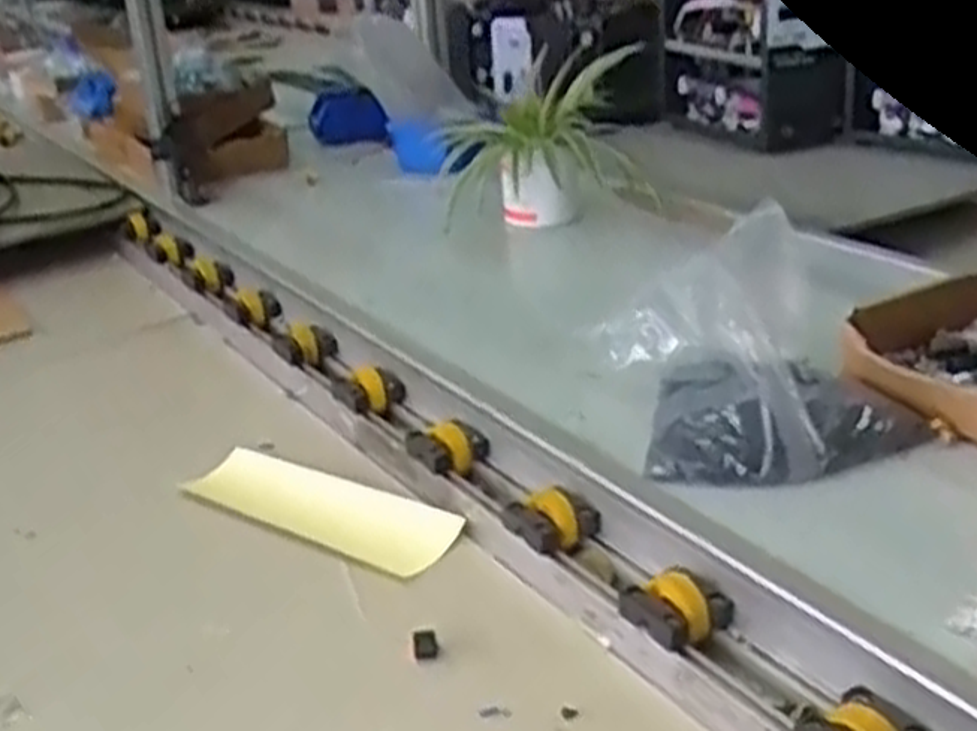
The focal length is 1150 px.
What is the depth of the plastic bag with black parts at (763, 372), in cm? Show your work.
Opposite edges: (742, 215), (905, 452)
Actual span ≈ 22.2 cm
Span in the image = √((905 - 742)² + (452 - 215)²) = 288 px
Depth = focal length × actual span / span in the image = 1150 × 22.2 / 288 = 88.6 cm
